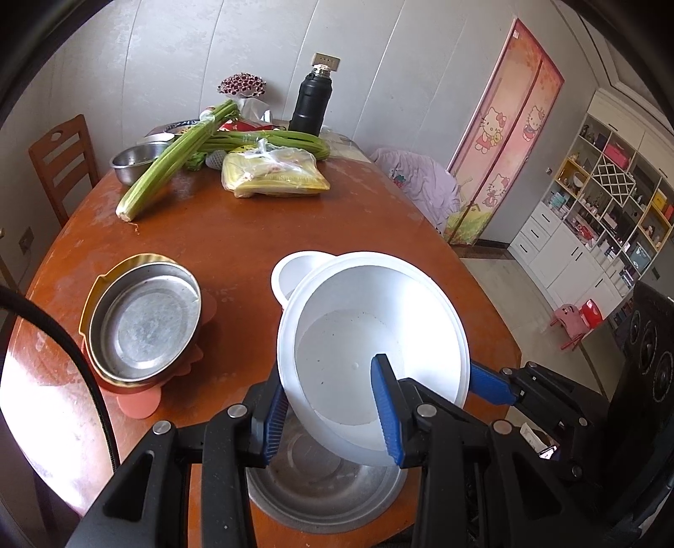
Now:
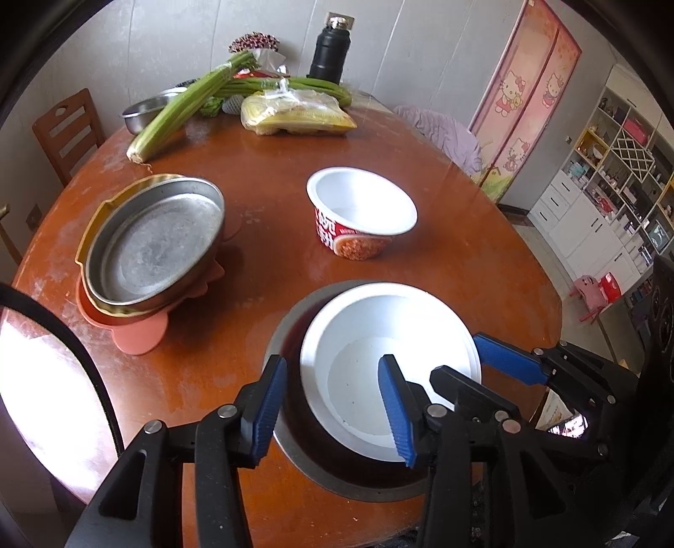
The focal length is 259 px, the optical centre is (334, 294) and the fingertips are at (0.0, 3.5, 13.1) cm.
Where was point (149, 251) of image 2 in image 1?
[141, 329]
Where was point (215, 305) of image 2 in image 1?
[196, 377]
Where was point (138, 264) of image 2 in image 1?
[133, 340]
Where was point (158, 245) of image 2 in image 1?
[148, 324]
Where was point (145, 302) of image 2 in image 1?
[142, 380]
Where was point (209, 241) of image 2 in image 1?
[191, 329]
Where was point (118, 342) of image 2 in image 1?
[120, 405]
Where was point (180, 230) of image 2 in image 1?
[166, 312]
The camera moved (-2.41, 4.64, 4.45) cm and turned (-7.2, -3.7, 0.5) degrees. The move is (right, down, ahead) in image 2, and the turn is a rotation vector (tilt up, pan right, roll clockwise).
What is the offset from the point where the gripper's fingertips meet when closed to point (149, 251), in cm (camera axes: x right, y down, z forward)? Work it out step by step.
In image 1: (141, 329)
Lens distortion: too large to triangulate
Depth by eye ~ 17.9 cm
Right of the camera ~ -15.8 cm
Down from the camera ~ -3.8 cm
From the fingertips = (right, down, depth) - fingertips = (-15.8, -3.8, 17.9) - (0.0, 3.5, 13.1) = (-15.8, -7.3, 4.8) cm
Between the fingers? no
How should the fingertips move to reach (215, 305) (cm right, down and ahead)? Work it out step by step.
In image 1: (196, 377)
Lens distortion: too large to triangulate
Depth by eye ~ 19.5 cm
Right of the camera ~ -9.7 cm
Down from the camera ~ 0.9 cm
From the fingertips = (right, down, depth) - fingertips = (-9.7, 0.9, 19.5) - (0.0, 3.5, 13.1) = (-9.7, -2.6, 6.4) cm
Between the fingers? no
